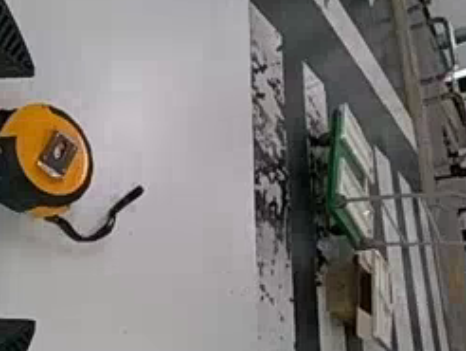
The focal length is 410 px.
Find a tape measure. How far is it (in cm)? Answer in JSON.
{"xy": [27, 166], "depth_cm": 26.7}
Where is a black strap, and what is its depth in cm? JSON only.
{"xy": [137, 192], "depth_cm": 37.3}
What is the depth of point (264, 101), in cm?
240.9
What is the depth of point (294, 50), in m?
2.964
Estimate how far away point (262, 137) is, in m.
2.291
